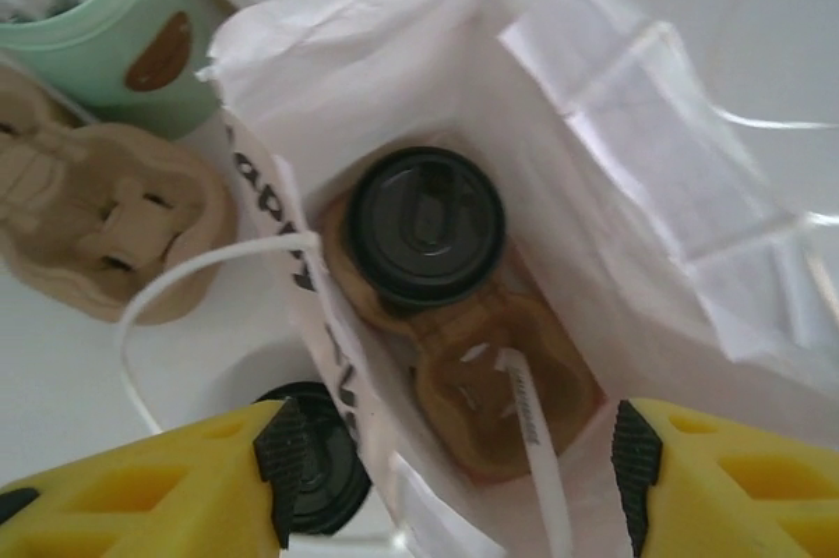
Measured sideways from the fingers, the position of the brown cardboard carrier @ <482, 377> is 0.8 in to the right.
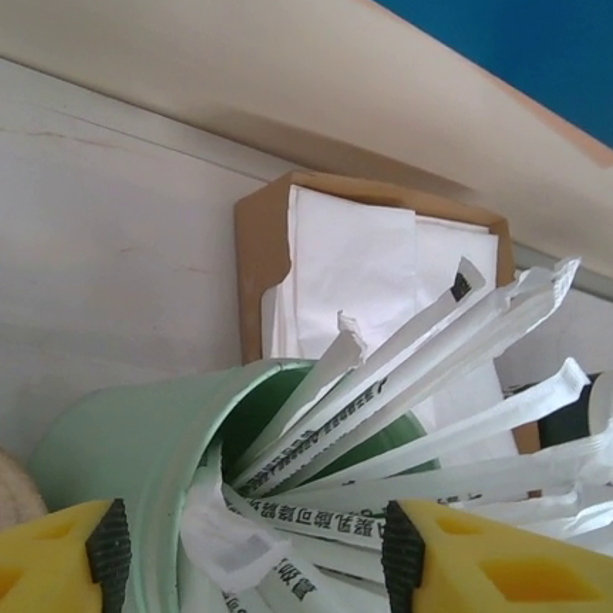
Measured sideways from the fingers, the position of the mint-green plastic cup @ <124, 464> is 1.5 in to the left.
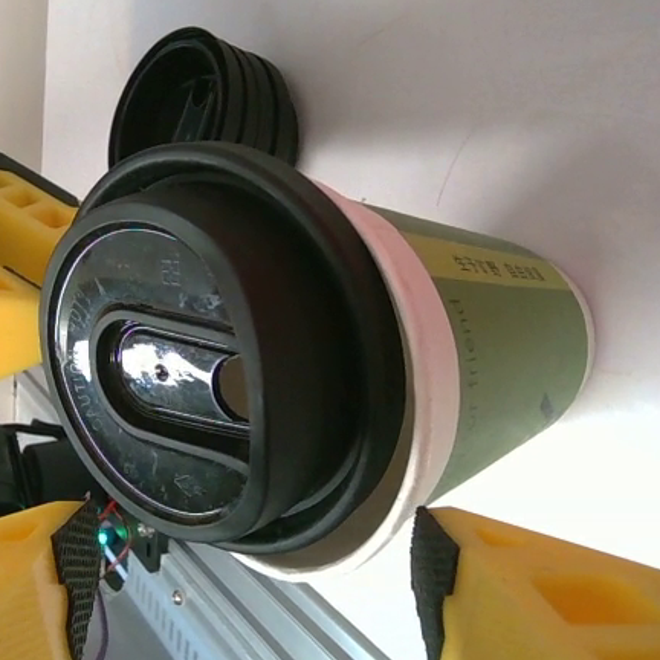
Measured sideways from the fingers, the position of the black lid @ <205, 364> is 0.3 in to the left.
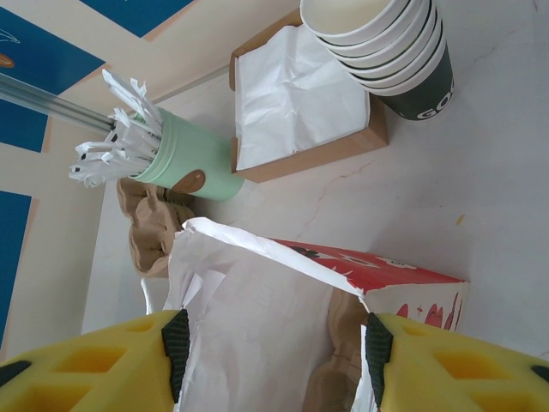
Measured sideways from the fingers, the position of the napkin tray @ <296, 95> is 1.0 in to the right.
